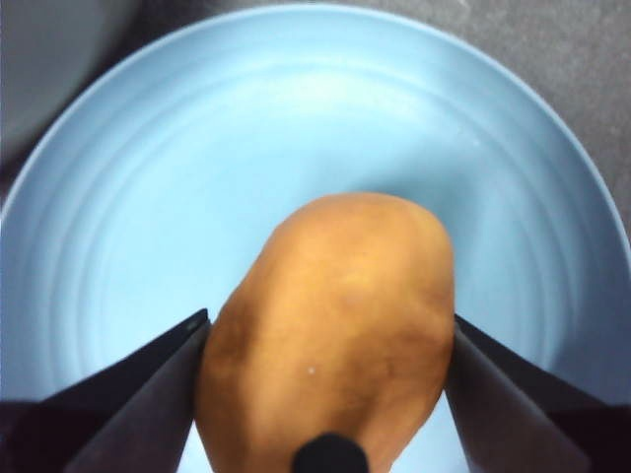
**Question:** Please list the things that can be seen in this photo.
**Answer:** The photo shows an orange-brown, potato-like object, a light blue plate, dark gripper fingers, a grey surface and part of a dark grey object in the upper left corner.

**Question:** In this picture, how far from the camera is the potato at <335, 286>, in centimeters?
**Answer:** 9.5 cm.

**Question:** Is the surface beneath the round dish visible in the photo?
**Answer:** Yes, part of a grey surface is visible around the dish.

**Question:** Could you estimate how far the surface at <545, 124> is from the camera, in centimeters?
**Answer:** 13.9 cm.

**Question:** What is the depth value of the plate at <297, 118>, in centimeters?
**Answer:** 16.0 cm.

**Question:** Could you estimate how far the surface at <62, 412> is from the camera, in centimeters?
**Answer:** 8.1 cm.

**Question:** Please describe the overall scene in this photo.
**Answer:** A lumpy, orange-brown object resembling a potato is seen close to the camera, between the dark fingers of a gripper. Behind it is a round, light blue plate on a grey surface. Part of a dark grey object is visible in the upper left corner.

